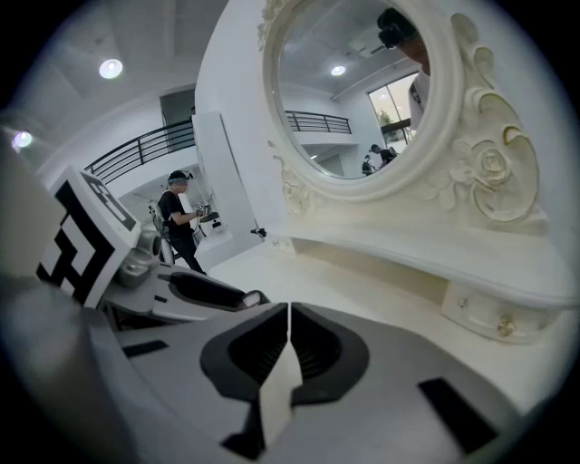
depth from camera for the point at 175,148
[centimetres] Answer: 222.6
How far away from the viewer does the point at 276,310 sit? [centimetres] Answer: 9.4
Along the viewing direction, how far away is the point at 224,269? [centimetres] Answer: 52.5
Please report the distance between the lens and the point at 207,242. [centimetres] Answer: 130.4
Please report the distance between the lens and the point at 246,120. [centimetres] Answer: 59.8
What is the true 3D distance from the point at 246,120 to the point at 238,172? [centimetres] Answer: 54.3
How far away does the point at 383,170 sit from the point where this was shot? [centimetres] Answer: 21.6
